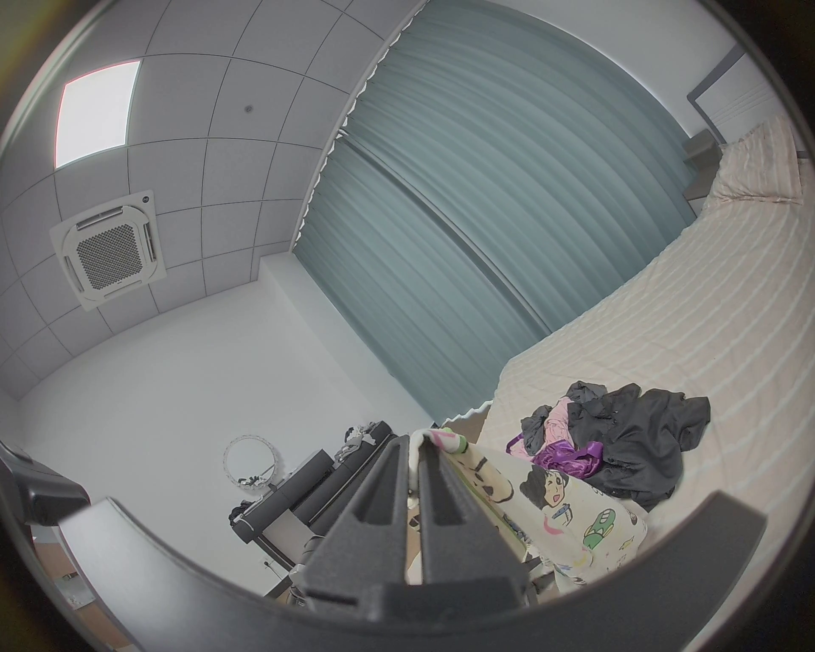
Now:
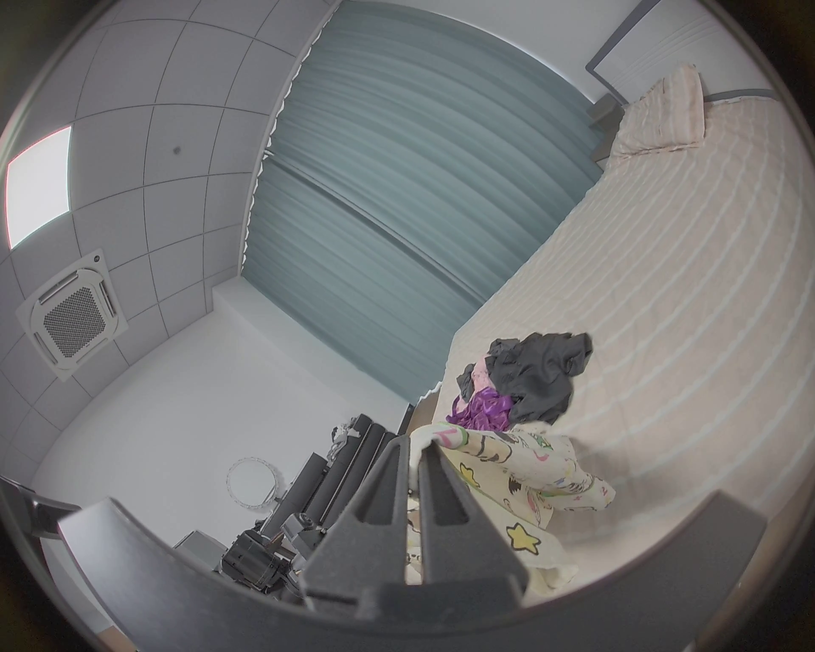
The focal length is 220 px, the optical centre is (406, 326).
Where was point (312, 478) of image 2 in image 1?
[313, 475]
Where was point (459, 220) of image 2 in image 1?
[538, 235]
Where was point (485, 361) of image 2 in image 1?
[568, 409]
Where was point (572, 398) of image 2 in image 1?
[681, 480]
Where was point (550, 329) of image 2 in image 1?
[652, 383]
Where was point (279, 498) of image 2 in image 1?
[273, 486]
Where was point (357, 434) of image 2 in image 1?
[372, 442]
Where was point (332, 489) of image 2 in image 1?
[331, 493]
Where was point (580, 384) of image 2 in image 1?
[693, 463]
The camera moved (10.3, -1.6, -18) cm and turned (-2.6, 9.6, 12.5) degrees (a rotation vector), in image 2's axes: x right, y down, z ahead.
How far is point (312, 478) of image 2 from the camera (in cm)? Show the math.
In image 1: (313, 475)
Lens distortion: too large to triangulate
Depth by eye ~ 161.1 cm
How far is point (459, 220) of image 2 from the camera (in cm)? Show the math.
In image 1: (538, 235)
Lens distortion: too large to triangulate
Depth by eye ~ 149.9 cm
